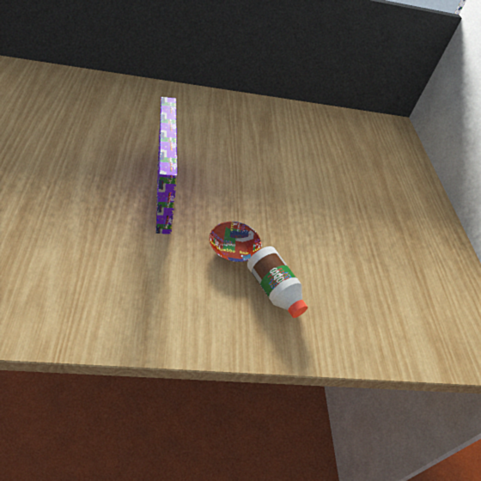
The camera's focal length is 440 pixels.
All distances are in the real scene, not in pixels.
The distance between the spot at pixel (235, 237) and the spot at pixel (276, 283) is 14.6 cm.
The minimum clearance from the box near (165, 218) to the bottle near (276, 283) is 15.3 cm.
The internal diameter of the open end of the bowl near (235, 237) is 9.2 cm.
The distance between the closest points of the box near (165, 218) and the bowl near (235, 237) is 6.9 cm.
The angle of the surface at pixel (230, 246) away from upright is 90°.
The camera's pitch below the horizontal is 47°.
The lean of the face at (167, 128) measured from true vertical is 90°.
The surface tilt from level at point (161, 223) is 90°.
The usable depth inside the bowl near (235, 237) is 2.2 cm.
